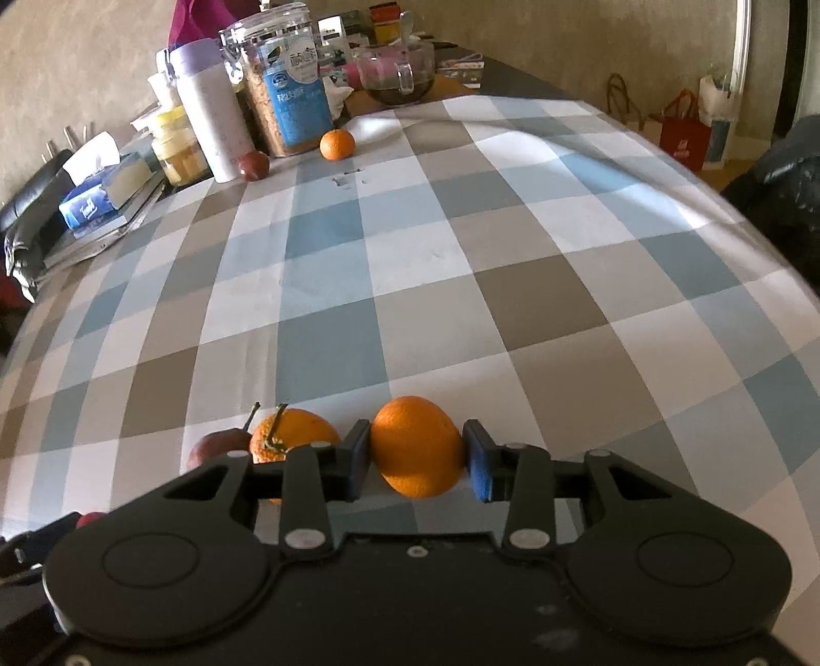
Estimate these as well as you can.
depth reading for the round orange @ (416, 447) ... 5 in
